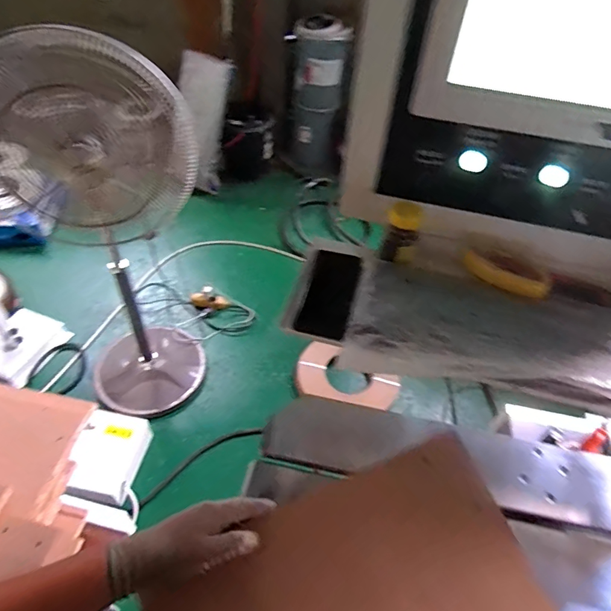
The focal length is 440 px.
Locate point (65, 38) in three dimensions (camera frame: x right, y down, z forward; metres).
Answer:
(-0.442, -0.492, 0.814)

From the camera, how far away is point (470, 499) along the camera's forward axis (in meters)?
0.580

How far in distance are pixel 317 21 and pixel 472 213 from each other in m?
2.269

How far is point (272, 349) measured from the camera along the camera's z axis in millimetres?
1784

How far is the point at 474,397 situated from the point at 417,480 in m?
1.277

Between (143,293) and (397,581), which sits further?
(143,293)

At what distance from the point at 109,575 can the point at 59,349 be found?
56.29 inches

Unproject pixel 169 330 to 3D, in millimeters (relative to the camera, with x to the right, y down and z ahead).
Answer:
(-545, 100, 1761)

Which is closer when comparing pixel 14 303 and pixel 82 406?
pixel 82 406

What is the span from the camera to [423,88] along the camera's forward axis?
1.922ft

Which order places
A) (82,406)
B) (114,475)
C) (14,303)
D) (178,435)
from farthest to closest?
(14,303) > (178,435) > (114,475) > (82,406)

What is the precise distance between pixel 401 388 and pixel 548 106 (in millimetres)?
1321

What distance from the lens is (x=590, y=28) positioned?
526 mm

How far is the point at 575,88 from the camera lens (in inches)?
22.10

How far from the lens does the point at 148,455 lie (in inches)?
58.01

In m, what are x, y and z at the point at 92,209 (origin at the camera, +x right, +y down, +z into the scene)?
(-0.479, -0.216, 0.993)

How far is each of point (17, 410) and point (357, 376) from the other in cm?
115.9

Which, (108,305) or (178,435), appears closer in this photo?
(178,435)

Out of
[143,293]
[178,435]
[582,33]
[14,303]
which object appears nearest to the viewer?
[582,33]

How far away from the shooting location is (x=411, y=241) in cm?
67.3

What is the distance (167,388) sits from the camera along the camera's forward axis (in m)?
1.596

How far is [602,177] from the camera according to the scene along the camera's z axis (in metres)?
0.595

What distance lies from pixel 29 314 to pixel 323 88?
192.2 cm
